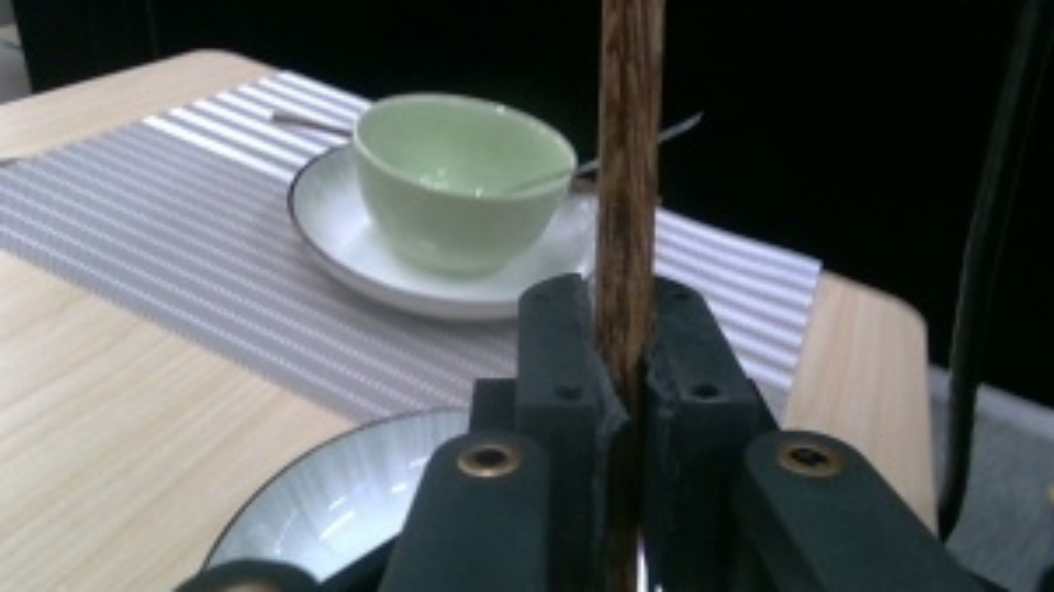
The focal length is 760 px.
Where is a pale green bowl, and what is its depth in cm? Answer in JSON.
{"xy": [453, 152], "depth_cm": 45.8}
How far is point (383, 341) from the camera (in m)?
0.38
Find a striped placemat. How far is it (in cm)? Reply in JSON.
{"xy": [141, 211], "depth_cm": 42.3}
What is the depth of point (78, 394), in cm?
30.9
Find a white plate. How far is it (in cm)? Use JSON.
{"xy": [453, 299], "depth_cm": 37.3}
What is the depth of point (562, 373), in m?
0.08
